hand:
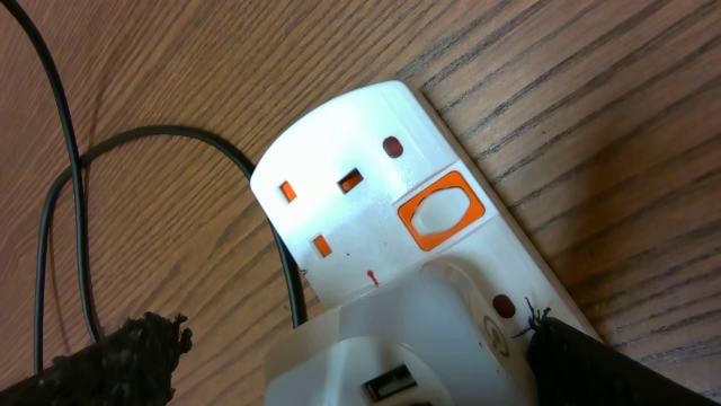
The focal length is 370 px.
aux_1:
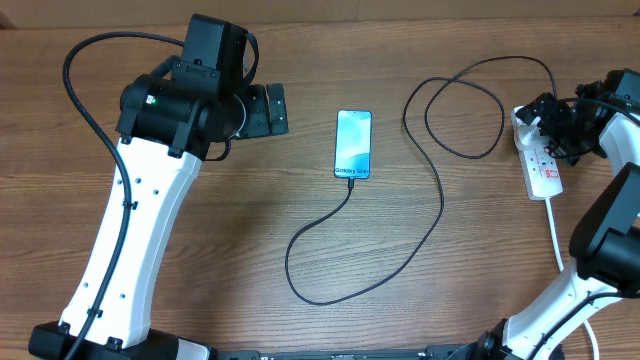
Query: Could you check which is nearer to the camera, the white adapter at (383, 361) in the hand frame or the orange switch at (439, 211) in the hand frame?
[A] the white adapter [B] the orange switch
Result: [A] the white adapter
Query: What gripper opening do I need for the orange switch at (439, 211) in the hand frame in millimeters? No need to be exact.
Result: 15 mm
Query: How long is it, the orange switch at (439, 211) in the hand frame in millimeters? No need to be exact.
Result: 21 mm
